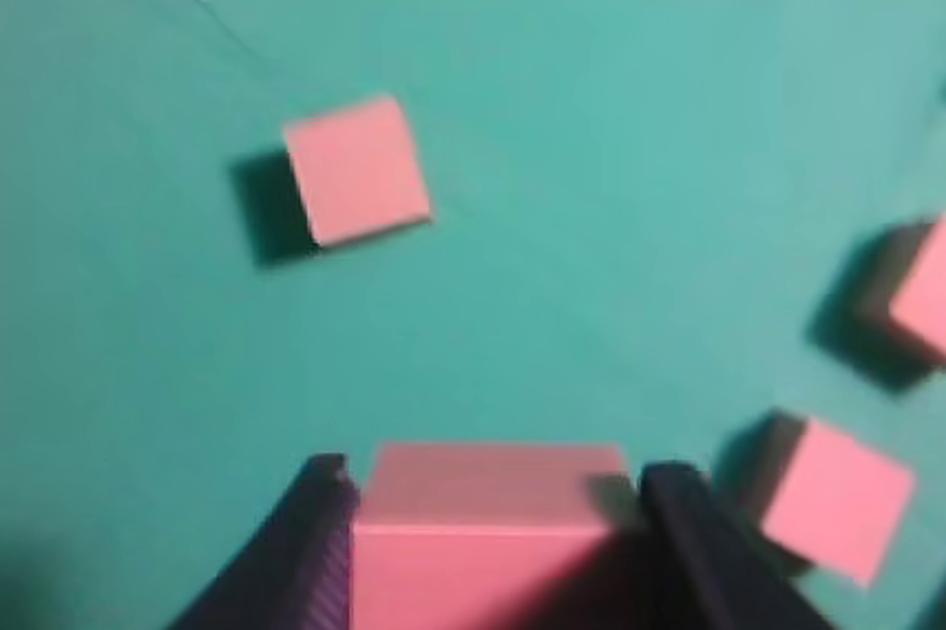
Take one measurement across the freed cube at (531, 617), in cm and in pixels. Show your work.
Actual size ≈ 2.8 cm
Edges: (354, 615), (643, 619)
Apparent size = sqrt((643 - 354)^2 + (619 - 615)^2) = 289 px
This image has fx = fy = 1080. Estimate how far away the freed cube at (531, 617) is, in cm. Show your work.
Depth = focal length * actual size / apparent size = 1080 * 2.8 / 289 = 10.5 cm
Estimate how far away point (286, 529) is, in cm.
9.8
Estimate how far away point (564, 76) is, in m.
0.301
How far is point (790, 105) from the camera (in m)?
0.302
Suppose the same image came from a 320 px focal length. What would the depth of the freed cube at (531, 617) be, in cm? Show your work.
Depth = focal length * actual size / apparent size = 320 * 2.8 / 289 = 3.1 cm
